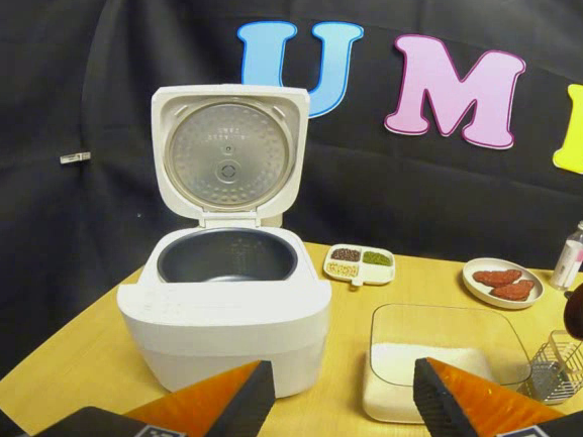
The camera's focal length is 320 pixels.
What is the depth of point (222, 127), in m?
0.441
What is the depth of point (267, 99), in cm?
43.1
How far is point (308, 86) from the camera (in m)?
0.752
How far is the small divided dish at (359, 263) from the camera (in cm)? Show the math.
True size ≈ 16.1 cm
Edge pixels: (323, 262), (395, 272)
Size in pixels = √((395 − 323)² + (272 − 262)²) = 73 px
Distance = focal length × true size / size in pixels = 320 × 16.1 / 73 = 70.6 cm
